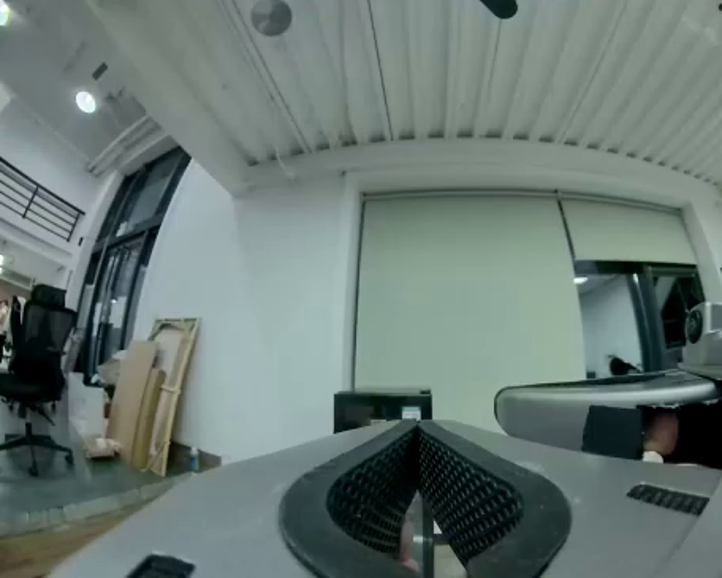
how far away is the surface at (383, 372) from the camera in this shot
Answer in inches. I'd estimate 62.9 inches.
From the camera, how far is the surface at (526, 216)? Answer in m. I'd estimate 1.692 meters.
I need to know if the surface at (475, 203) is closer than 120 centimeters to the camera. No.
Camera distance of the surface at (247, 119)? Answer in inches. I'd estimate 68.2 inches.
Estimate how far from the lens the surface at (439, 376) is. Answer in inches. It's 58.8 inches away.
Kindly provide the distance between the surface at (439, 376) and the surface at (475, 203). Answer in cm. It's about 146.2 centimeters.
